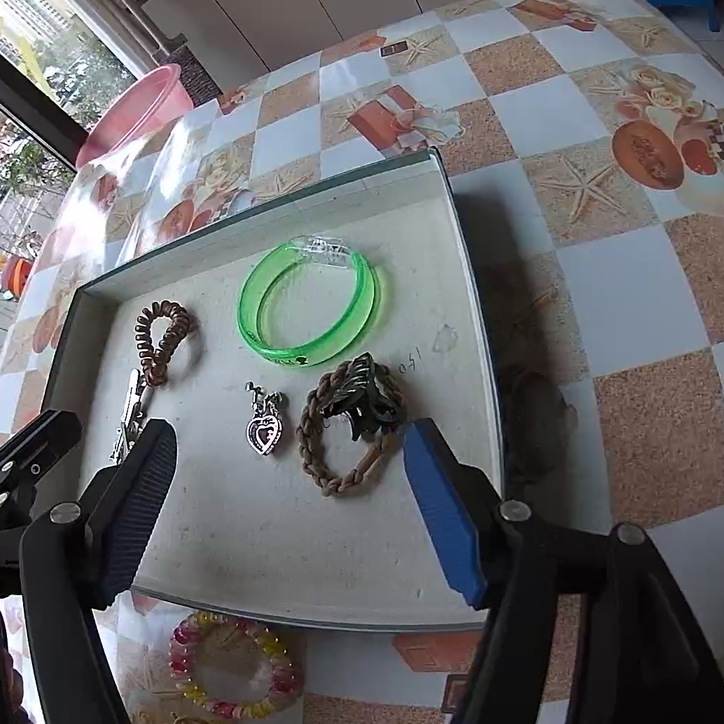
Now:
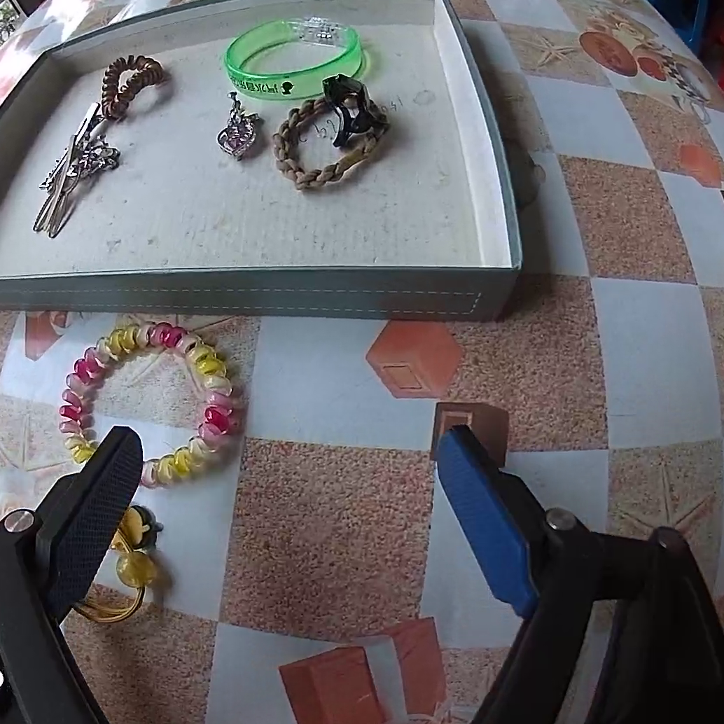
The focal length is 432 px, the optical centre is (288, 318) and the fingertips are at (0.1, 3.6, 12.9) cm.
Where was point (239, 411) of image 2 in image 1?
[299, 676]
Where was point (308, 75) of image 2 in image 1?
[318, 343]
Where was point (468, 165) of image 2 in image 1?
[492, 449]
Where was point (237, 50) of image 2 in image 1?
[250, 299]
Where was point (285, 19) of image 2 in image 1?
[290, 240]
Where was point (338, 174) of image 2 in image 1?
[359, 479]
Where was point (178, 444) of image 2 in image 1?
[257, 696]
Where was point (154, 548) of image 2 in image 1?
out of view
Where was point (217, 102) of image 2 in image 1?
[242, 372]
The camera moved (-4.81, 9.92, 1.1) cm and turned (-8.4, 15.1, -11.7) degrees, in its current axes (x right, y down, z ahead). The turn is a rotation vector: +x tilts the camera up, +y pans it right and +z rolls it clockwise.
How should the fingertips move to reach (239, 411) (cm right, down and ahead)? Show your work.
In image 1: (299, 676)
Lens distortion: too large to triangulate
Estimated depth ≈ 14.5 cm
Right of the camera = (x - centre x) * depth / focal length = (239 - 288) * 14.5 / 432 = -1.6 cm
Down from the camera = (y - centre y) * depth / focal length = (411 - 318) * 14.5 / 432 = 3.1 cm
From the fingertips = (right, down, depth) - fingertips = (-1.6, 3.1, 14.5) - (0.1, 3.6, 12.9) = (-1.7, -0.5, 1.6) cm
Would closing now pinch that exact spot? no
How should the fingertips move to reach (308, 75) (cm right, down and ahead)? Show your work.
In image 1: (318, 343)
Lens distortion: too large to triangulate
Estimated depth ≈ 18.5 cm
Right of the camera ≈ 1.0 cm
Down from the camera ≈ -11.8 cm
From the fingertips = (right, down, depth) - fingertips = (1.0, -11.8, 18.5) - (0.1, 3.6, 12.9) = (0.9, -15.4, 5.6) cm
Would closing now pinch that exact spot? no
